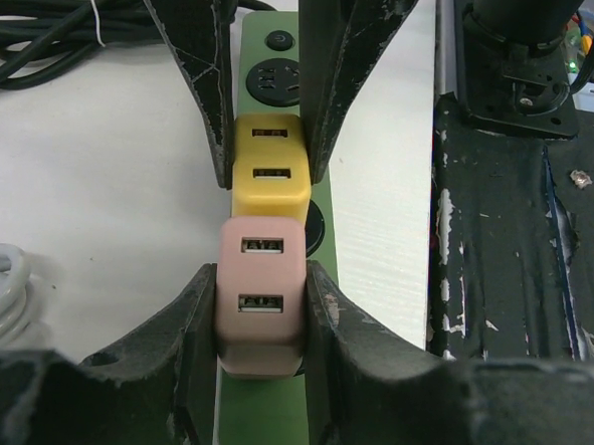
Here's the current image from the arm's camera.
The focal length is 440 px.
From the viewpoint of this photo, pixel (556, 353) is 206 millimeters away.
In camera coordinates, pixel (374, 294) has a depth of 212 millimeters.
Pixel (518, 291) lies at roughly 220 millimeters from the camera.
